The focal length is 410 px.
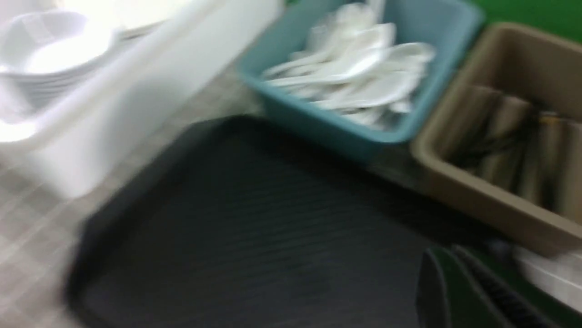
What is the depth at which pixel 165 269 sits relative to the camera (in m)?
0.42

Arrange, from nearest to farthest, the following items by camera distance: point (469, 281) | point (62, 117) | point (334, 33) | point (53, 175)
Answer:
point (469, 281)
point (62, 117)
point (53, 175)
point (334, 33)

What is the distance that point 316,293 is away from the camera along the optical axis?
0.42 m

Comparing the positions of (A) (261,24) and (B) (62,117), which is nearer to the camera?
(B) (62,117)

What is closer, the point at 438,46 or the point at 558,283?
the point at 558,283

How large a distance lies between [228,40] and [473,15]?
13.88 inches

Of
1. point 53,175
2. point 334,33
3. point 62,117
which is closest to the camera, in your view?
point 62,117

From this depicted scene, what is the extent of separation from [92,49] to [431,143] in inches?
15.12

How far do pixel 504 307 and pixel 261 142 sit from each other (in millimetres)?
464

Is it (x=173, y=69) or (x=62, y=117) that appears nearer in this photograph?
(x=62, y=117)

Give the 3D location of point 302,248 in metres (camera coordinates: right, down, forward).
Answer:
(0.004, 0.084, 0.446)

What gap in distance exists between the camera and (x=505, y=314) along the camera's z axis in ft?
0.27

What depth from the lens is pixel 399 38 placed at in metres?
0.68

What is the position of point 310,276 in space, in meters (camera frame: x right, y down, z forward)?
(0.012, 0.108, 0.427)

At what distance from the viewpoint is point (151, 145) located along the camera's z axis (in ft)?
1.72

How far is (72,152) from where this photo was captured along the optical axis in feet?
1.39

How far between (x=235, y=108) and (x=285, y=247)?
224 mm

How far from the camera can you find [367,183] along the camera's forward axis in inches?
19.73

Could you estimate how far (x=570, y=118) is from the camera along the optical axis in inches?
23.64

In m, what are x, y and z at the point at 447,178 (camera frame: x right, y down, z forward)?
(0.148, 0.007, 0.414)

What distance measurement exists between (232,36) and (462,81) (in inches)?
12.42

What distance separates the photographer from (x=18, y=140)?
35.0 centimetres

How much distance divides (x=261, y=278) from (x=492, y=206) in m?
0.25
